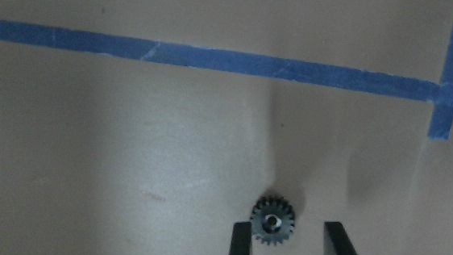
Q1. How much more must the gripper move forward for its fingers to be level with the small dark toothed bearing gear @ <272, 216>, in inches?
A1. about 1.0 in

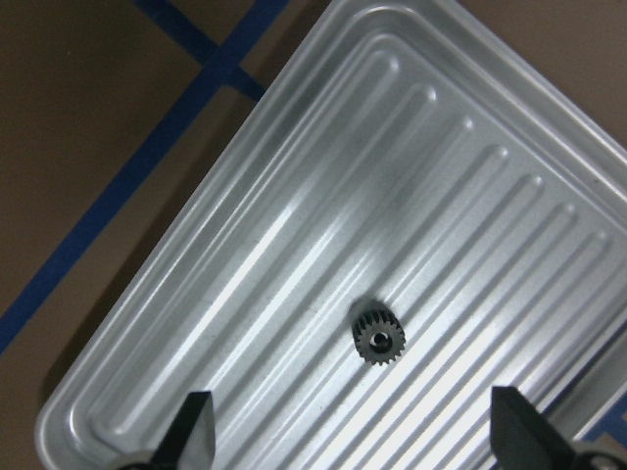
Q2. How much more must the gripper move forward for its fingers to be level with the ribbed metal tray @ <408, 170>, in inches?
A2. about 1.5 in

